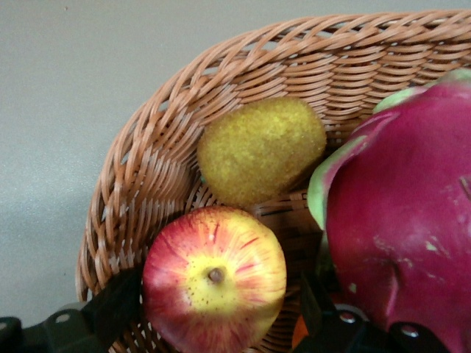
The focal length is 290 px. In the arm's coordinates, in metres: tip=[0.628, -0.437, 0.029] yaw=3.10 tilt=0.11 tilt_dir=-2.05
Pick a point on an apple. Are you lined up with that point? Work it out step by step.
Apple: pixel (215, 273)
Spot straight below the gripper: (219, 287)
Offset right in the picture: about -0.002 m
Offset up in the picture: about 0.019 m
Picture right, in the arm's axes = (cos(yaw), sin(yaw)) = (cos(3.10), sin(3.10)) = (-0.999, 0.042)
Picture up, in the arm's axes = (-sin(yaw), cos(yaw)) = (-0.042, -0.999)
Move = offset right * picture right + offset up * picture up = -0.002 * (-0.999, 0.042) + 0.019 * (-0.042, -0.999) = (0.001, -0.019) m
Goal = tip + move = (0.628, -0.437) + (0.001, -0.019) = (0.629, -0.456) m
Length of the move = sqrt(0.001^2 + (-0.019)^2) = 0.019 m
Lined up (within 0.02 m)? 0.019 < 0.02, so yes
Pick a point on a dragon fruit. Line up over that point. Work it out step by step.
Dragon fruit: pixel (390, 195)
Spot straight below the gripper: (219, 287)
Offset right in the picture: about 0.064 m
Offset up in the picture: about 0.055 m
Picture right, in the arm's axes = (cos(yaw), sin(yaw)) = (cos(3.10), sin(3.10)) = (-0.999, 0.042)
Picture up, in the arm's axes = (-sin(yaw), cos(yaw)) = (-0.042, -0.999)
Move = offset right * picture right + offset up * picture up = 0.064 * (-0.999, 0.042) + 0.055 * (-0.042, -0.999) = (-0.066, -0.052) m
Goal = tip + move = (0.628, -0.437) + (-0.066, -0.052) = (0.562, -0.489) m
Length of the move = sqrt((-0.066)^2 + (-0.052)^2) = 0.084 m
Lined up to begin with (within 0.02 m)? 0.084 >= 0.02, so no
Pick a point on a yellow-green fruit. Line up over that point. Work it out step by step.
Yellow-green fruit: pixel (266, 146)
Spot straight below the gripper: (219, 287)
Offset right in the picture: about 0.023 m
Offset up in the picture: about 0.077 m
Picture right, in the arm's axes = (cos(yaw), sin(yaw)) = (cos(3.10), sin(3.10)) = (-0.999, 0.042)
Picture up, in the arm's axes = (-sin(yaw), cos(yaw)) = (-0.042, -0.999)
Move = offset right * picture right + offset up * picture up = 0.023 * (-0.999, 0.042) + 0.077 * (-0.042, -0.999) = (-0.026, -0.076) m
Goal = tip + move = (0.628, -0.437) + (-0.026, -0.076) = (0.602, -0.513) m
Length of the move = sqrt((-0.026)^2 + (-0.076)^2) = 0.080 m
Lined up to begin with (within 0.02 m)? 0.080 >= 0.02, so no
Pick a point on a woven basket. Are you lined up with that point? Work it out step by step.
Woven basket: pixel (341, 62)
Spot straight below the gripper: (219, 287)
Offset right in the picture: about 0.065 m
Offset up in the picture: about 0.122 m
Picture right, in the arm's axes = (cos(yaw), sin(yaw)) = (cos(3.10), sin(3.10)) = (-0.999, 0.042)
Picture up, in the arm's axes = (-sin(yaw), cos(yaw)) = (-0.042, -0.999)
Move = offset right * picture right + offset up * picture up = 0.065 * (-0.999, 0.042) + 0.122 * (-0.042, -0.999) = (-0.070, -0.119) m
Goal = tip + move = (0.628, -0.437) + (-0.070, -0.119) = (0.558, -0.556) m
Length of the move = sqrt((-0.070)^2 + (-0.119)^2) = 0.138 m
Lined up (within 0.02 m)? 0.138 >= 0.02, so no
